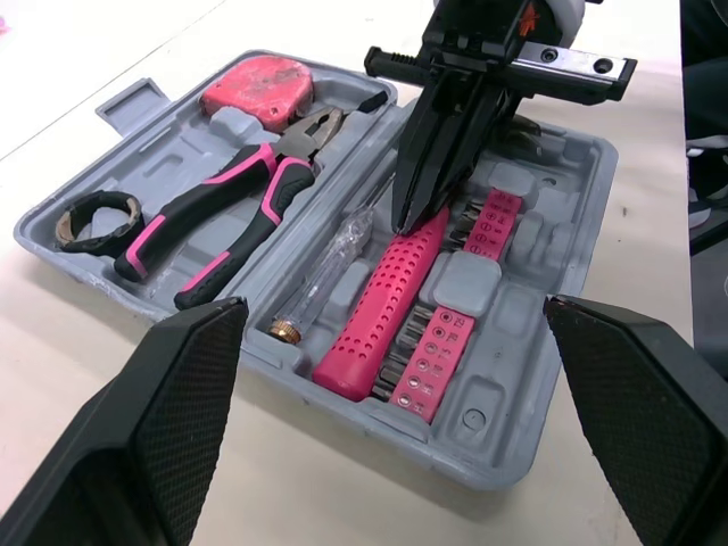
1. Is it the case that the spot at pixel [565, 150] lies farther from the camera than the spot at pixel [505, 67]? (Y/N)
Y
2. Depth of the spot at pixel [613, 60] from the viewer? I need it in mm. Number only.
163
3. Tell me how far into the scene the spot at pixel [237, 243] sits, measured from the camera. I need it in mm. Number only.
207
